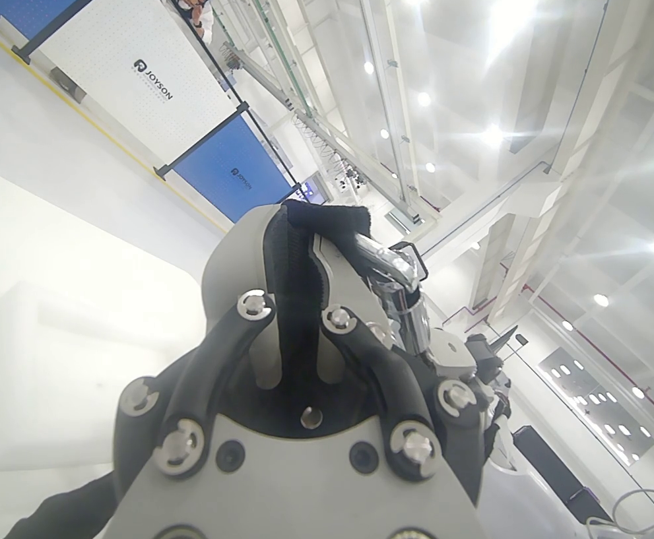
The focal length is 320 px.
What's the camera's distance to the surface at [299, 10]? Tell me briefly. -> The surface at [299, 10] appears at a camera distance of 525.8 cm.
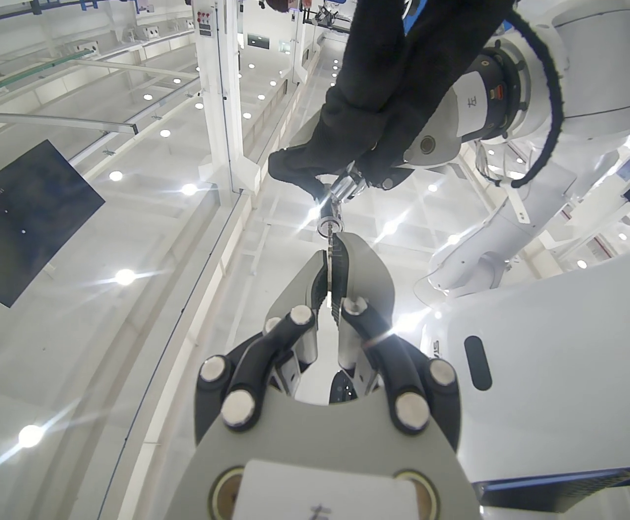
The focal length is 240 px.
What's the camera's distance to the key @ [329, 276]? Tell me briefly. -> The key @ [329, 276] appears at a camera distance of 11.5 cm.
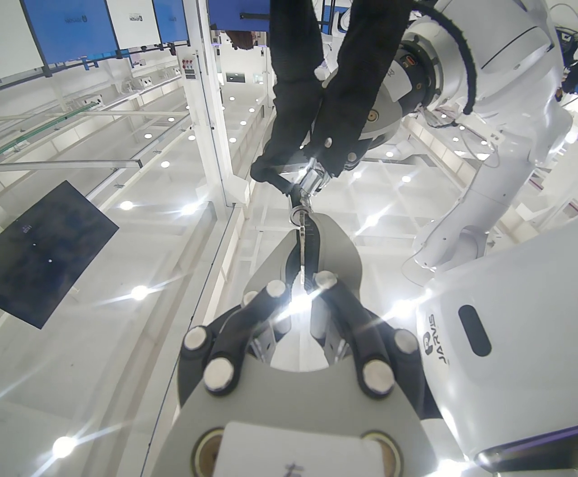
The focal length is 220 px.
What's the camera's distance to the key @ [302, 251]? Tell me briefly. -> The key @ [302, 251] appears at a camera distance of 11.3 cm.
